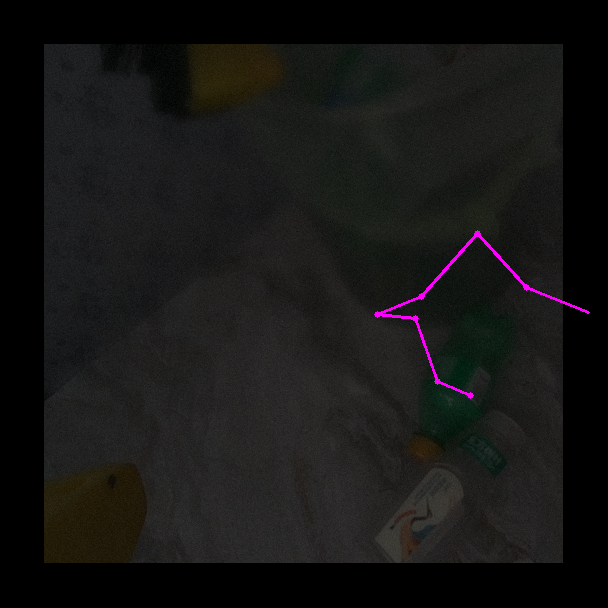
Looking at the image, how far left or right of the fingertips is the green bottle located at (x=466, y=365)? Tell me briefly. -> Maybe 10.0 centimetres right.
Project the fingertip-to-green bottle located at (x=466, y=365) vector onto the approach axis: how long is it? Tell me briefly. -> About 26.6 centimetres.
